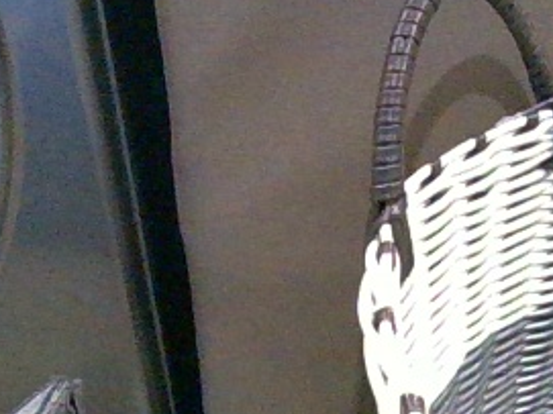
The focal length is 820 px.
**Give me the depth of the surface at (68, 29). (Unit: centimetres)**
40.3 centimetres

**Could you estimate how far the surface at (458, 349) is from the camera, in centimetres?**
39.9 centimetres

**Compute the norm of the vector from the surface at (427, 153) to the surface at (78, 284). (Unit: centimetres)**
21.6 centimetres

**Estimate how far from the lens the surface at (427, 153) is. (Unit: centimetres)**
44.6 centimetres

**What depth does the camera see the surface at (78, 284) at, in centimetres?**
48.3 centimetres

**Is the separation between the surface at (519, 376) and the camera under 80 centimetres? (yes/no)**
yes

